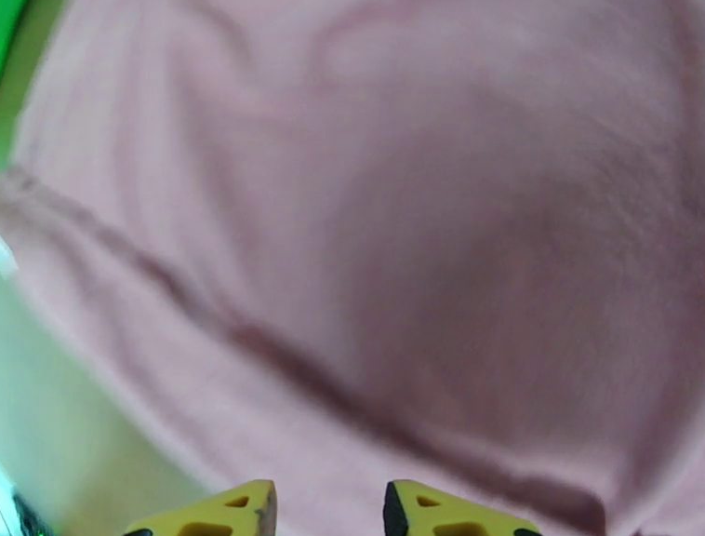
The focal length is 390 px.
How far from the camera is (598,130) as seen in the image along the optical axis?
9.0 cm

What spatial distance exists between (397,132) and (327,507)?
132 millimetres

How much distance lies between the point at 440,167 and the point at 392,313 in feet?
0.144

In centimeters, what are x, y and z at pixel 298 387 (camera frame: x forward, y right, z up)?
(12.5, -1.8, -3.9)

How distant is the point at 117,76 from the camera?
14.2 centimetres

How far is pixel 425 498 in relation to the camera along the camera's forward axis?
0.074 metres

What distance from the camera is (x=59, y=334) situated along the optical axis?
0.170m

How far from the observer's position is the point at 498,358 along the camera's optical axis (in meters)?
0.105

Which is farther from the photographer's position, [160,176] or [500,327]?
[160,176]

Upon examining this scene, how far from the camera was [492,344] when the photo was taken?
0.105m

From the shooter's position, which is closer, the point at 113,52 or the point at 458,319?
the point at 458,319

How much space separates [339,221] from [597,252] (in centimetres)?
7.7

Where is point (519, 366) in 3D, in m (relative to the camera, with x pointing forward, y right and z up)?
(0.103, 0.048, -0.028)

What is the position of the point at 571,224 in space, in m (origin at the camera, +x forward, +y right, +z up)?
(0.096, 0.061, 0.013)

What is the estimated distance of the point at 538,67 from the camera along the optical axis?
9.3cm

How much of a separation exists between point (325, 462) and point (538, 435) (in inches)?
2.87

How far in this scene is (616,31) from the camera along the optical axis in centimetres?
8.2

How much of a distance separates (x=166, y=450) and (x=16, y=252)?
174 mm

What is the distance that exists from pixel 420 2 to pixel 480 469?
0.151m

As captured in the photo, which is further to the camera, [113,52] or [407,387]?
[113,52]

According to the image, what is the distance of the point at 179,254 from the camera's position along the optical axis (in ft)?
0.443
